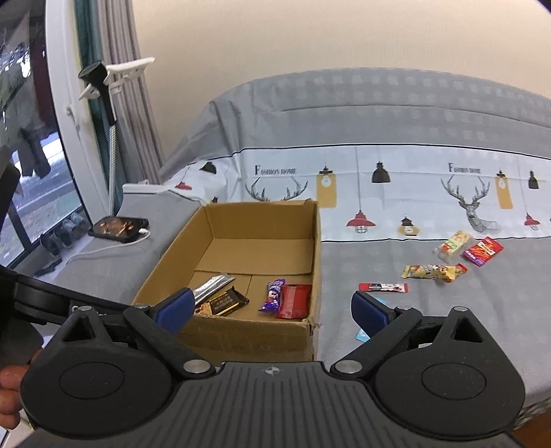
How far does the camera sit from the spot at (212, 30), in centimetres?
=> 81.3
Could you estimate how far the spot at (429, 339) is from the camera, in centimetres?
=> 7.7
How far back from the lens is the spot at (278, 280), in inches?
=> 20.0
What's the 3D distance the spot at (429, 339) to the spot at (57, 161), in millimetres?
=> 3140
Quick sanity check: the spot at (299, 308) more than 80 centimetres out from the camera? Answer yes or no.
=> No.
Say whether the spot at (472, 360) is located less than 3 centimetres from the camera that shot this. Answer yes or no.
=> No.
